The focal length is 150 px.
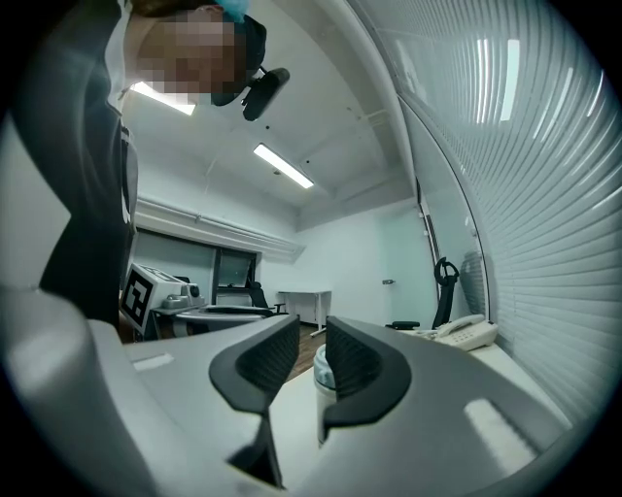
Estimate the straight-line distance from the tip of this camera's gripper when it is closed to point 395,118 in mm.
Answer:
2137

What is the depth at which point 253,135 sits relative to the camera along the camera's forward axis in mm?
1882

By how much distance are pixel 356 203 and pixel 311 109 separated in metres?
2.03

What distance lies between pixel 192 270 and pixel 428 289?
4.13 metres

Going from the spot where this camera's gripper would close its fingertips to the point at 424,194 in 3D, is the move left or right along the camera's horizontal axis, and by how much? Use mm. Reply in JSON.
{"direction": "right", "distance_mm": 1323}

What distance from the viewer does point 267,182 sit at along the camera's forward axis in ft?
10.48

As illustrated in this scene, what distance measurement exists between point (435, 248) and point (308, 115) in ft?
9.53

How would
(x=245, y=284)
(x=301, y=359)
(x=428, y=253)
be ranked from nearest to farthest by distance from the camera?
(x=301, y=359) → (x=428, y=253) → (x=245, y=284)

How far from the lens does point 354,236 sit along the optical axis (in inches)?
117.37

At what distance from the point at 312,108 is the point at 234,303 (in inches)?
151.90

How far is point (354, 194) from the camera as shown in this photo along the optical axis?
319.7cm

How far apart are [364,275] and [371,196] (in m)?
1.65

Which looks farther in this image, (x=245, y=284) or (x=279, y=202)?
(x=279, y=202)

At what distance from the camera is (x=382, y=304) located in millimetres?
2362

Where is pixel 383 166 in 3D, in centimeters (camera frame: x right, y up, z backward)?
(144.0, 163.9, -269.4)

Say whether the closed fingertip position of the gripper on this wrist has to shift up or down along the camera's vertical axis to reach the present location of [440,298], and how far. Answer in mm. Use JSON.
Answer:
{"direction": "down", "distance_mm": 330}

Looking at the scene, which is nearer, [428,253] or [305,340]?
[428,253]

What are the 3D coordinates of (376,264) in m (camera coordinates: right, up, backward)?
(1.145, -0.363, -2.573)

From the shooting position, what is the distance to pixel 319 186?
3123 millimetres

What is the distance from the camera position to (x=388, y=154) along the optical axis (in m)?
2.51

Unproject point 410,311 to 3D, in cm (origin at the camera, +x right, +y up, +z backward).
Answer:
(158.0, -109.1, -204.4)

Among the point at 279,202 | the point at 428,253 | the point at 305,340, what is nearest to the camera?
the point at 428,253

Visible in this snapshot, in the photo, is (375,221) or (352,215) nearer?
(375,221)

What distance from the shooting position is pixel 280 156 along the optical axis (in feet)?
6.45

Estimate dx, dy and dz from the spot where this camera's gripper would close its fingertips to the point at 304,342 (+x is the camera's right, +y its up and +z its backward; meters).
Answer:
(-0.160, -1.638, -2.169)

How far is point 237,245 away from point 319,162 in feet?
7.77

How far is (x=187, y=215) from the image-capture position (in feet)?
5.91
